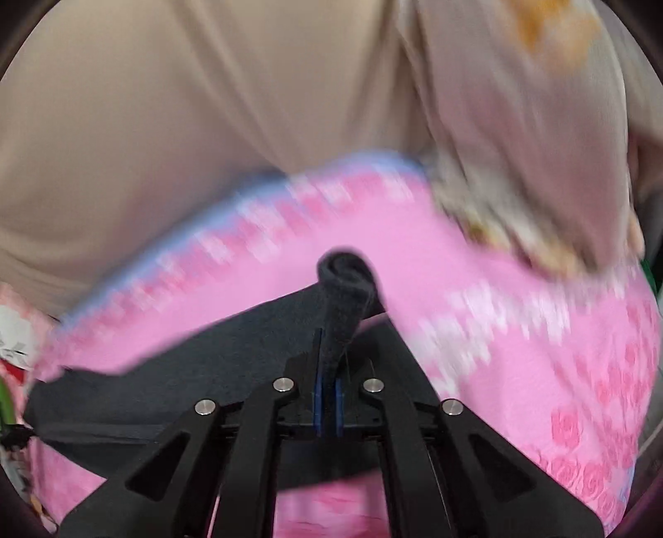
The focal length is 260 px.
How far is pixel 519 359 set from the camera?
14.7 centimetres

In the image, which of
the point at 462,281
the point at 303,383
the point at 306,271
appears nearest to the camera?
the point at 303,383

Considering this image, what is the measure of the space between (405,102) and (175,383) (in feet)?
1.620

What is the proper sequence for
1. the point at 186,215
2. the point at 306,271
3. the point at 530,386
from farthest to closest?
the point at 186,215 > the point at 306,271 > the point at 530,386

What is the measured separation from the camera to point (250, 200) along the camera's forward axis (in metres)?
0.453

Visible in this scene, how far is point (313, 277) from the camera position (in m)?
0.282

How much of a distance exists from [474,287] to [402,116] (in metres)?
0.297

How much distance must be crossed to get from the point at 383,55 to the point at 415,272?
0.315 metres

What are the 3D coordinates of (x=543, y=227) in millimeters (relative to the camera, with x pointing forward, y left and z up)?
(215, -244, 50)

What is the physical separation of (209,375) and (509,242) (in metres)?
0.354

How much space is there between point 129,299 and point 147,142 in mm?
316

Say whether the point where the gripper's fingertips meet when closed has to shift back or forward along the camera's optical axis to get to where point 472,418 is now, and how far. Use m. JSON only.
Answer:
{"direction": "back", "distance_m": 0.073}

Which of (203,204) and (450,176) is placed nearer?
(450,176)

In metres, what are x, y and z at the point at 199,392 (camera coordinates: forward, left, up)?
(0.207, 0.129, -0.120)

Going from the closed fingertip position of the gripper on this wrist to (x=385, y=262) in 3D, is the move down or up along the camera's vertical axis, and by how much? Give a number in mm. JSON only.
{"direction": "up", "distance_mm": 45}

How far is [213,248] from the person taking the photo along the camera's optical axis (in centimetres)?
39.4

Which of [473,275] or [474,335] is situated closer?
[474,335]

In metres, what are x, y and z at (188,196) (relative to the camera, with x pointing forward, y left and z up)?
(0.405, 0.263, 0.136)

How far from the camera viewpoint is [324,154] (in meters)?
0.385

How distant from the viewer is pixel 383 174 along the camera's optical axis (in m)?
0.372

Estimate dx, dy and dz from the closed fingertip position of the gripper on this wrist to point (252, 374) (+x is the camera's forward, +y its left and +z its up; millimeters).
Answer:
(75, 70, -55)

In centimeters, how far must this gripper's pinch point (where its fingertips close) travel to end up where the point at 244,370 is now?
12.6

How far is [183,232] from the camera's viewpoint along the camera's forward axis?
0.464m

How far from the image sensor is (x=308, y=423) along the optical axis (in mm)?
64

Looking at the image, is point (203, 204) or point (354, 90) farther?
point (203, 204)

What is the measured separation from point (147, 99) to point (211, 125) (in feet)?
0.394

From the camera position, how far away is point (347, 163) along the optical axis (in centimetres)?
40.4
